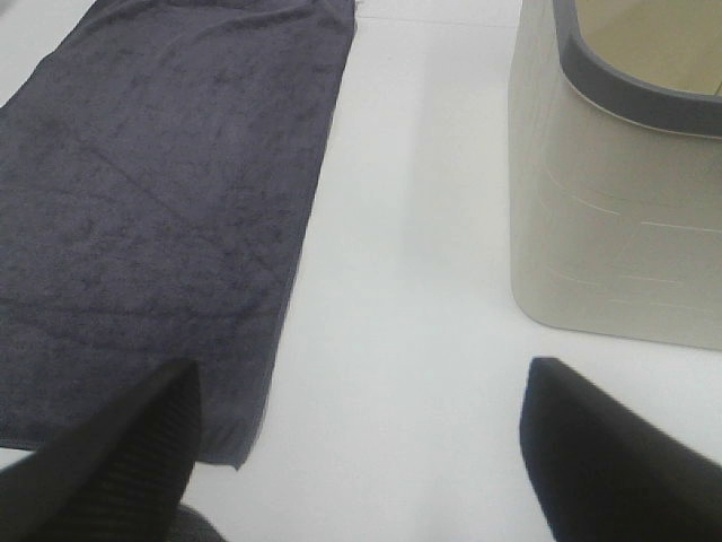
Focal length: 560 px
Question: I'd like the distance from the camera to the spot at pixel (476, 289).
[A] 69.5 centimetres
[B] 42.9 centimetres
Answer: B

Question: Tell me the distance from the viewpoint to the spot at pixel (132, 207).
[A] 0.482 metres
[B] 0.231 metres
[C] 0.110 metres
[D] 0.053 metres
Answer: A

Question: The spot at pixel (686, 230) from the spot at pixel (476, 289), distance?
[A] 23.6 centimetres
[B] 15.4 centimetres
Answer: B

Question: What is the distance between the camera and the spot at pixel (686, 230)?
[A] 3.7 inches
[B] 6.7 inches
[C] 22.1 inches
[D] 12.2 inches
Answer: D

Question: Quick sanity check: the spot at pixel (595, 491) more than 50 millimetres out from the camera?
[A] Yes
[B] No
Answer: A

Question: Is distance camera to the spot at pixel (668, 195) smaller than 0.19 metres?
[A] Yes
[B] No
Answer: B

